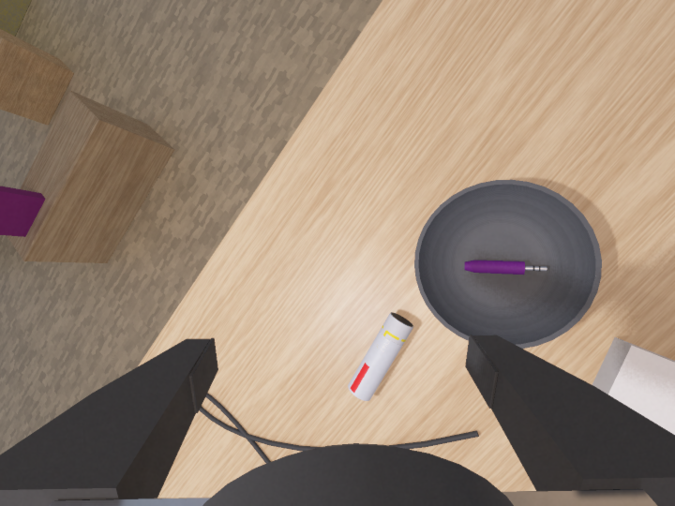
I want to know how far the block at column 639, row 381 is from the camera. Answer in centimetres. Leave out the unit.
20.5
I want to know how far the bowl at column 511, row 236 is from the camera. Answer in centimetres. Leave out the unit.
25.7
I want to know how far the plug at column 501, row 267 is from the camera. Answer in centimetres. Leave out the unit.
25.0
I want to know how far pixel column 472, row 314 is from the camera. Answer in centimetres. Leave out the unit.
25.8
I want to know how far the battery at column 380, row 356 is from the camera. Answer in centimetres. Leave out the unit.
27.2
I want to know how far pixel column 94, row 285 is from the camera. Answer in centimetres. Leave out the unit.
164.5
